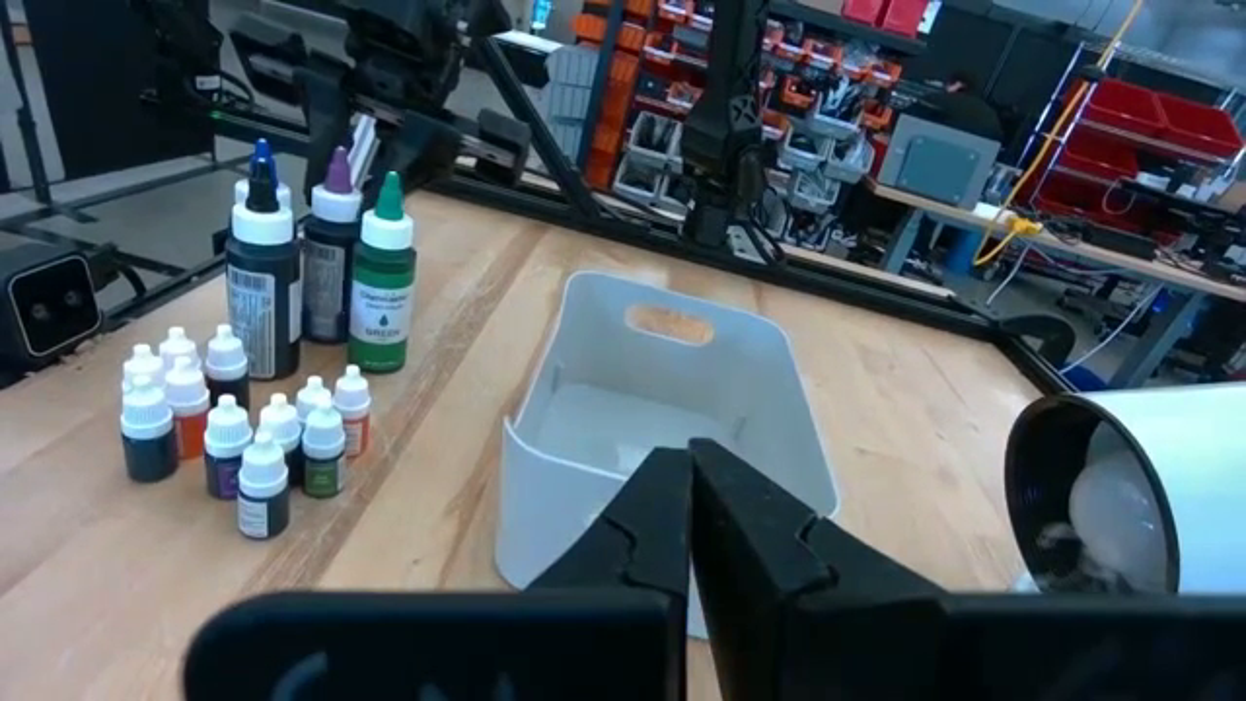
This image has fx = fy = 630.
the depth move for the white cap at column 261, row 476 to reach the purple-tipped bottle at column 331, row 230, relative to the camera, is farther
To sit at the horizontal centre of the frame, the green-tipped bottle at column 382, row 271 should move right.
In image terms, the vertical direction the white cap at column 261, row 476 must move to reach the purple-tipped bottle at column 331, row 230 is up.
